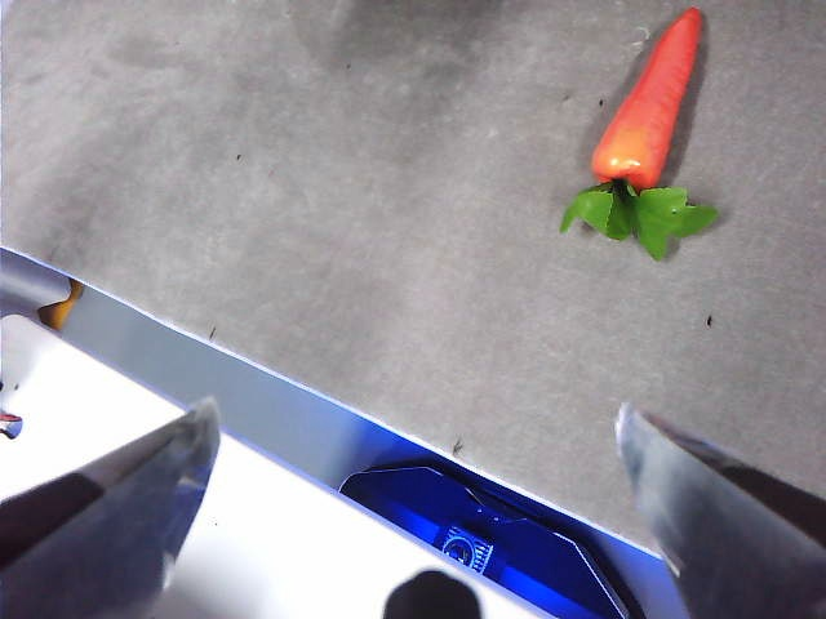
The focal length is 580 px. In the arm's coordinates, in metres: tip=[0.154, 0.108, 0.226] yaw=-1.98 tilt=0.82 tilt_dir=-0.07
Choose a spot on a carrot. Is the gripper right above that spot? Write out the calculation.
Carrot: pixel (633, 148)
Going straight down, the gripper lands at: (551, 498)
Error right in the image ≈ 0.066 m
Error up in the image ≈ 0.189 m
Image right, in the arm's axes = (cos(yaw), sin(yaw)) = (cos(-1.98), sin(-1.98)) = (-0.398, -0.917)
Image up, in the arm's axes = (-sin(yaw), cos(yaw)) = (0.917, -0.398)
Move = error right × image right + error up × image up = 0.066 × (-0.398, -0.917) + 0.189 × (0.917, -0.398) = (0.147, -0.136) m
Goal = tip + move = (0.154, 0.108) + (0.147, -0.136) = (0.301, -0.028) m
Distance to move = √(0.147² + (-0.136)²) = 0.200 m
Lined up (within 0.02 m)? 0.200 ≥ 0.02, so no
